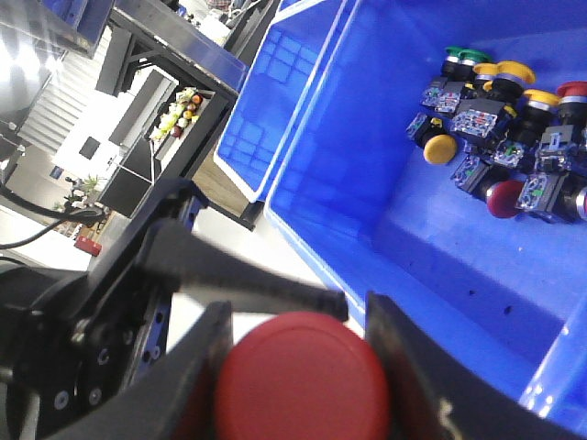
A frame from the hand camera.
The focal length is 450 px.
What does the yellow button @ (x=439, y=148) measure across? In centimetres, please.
3.7 cm.
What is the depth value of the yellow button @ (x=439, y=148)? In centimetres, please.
52.7 cm.
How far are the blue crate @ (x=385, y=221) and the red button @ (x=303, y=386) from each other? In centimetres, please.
53.2 cm.
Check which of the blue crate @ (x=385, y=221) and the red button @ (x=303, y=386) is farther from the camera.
The blue crate.
